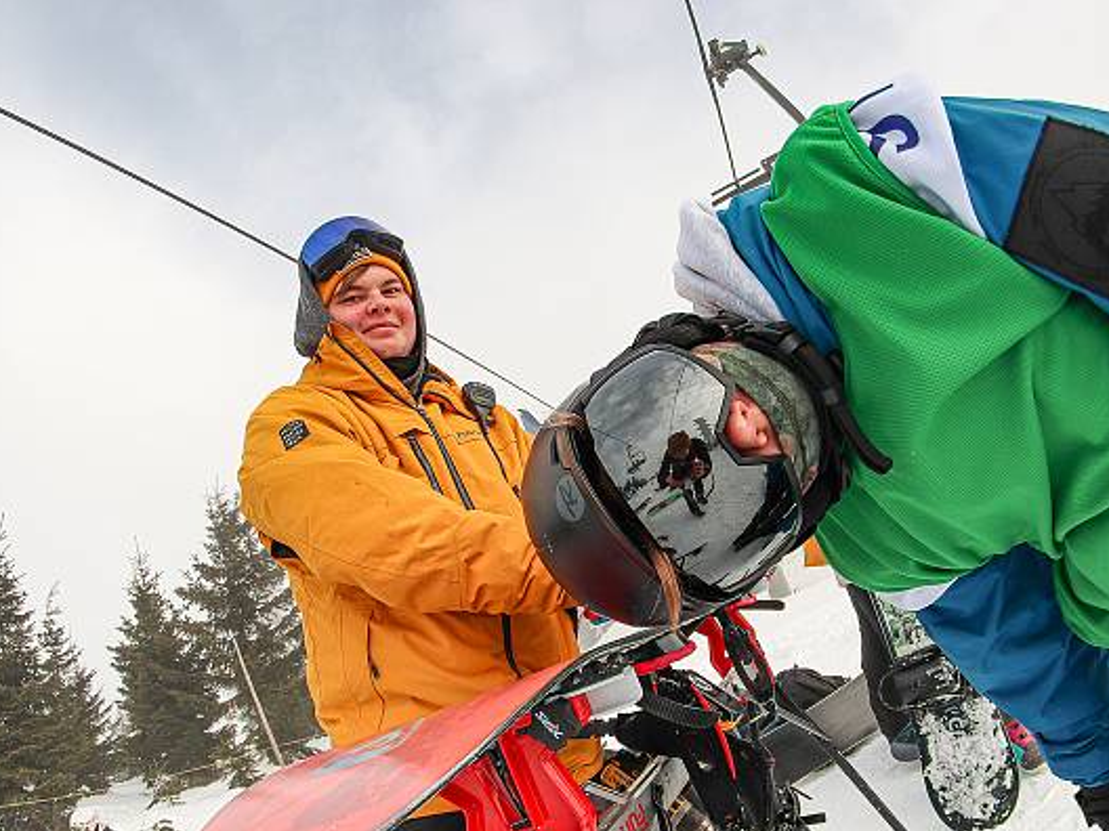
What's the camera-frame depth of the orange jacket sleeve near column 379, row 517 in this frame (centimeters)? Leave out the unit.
135.1
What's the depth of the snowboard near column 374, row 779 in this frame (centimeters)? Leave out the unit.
127.5
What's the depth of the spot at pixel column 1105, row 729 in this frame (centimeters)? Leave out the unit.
137.0
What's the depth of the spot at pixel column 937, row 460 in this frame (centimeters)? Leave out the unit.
99.6
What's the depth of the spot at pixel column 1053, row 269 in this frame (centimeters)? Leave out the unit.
89.8
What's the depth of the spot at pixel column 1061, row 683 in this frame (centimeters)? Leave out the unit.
134.6
